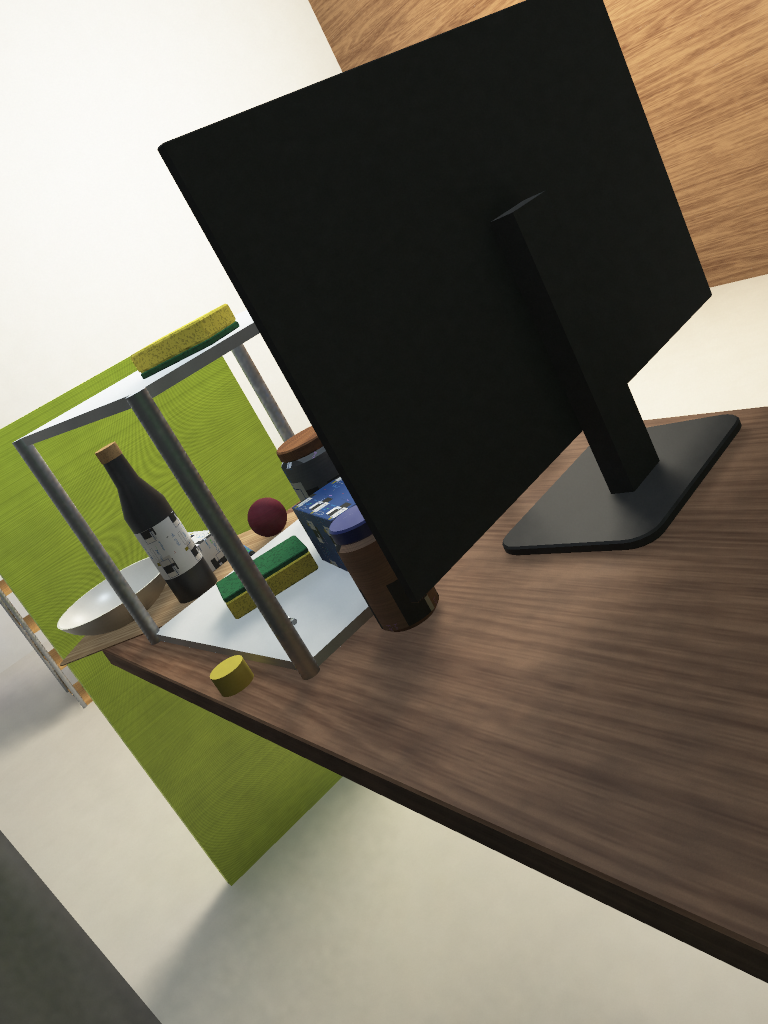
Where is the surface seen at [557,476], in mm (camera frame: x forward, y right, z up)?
(919, 188, 38)

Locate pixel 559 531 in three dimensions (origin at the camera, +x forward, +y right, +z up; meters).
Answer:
(0.776, 0.160, -0.018)

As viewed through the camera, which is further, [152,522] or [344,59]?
[344,59]

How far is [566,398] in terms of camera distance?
762 mm

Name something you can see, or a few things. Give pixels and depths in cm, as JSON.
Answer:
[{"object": "monitor", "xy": [468, 282], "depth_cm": 68.8}, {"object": "bowl", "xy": [109, 599], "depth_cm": 128.7}]

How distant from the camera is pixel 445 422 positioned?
0.659 metres

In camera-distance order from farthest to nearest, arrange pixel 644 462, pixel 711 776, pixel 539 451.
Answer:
1. pixel 644 462
2. pixel 539 451
3. pixel 711 776

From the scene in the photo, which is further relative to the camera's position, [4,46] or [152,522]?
[4,46]

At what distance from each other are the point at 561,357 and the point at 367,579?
25.8cm

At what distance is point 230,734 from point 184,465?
1.024 metres

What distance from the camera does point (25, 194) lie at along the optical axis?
145.16 inches

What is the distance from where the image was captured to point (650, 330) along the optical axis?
862 mm

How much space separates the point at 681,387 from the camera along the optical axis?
2756 millimetres

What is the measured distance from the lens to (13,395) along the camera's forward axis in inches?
144.88

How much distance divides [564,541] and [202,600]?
52.6 cm

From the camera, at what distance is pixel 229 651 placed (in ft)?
2.982

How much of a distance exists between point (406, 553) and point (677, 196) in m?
3.367

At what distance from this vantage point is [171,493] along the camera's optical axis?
154.9cm
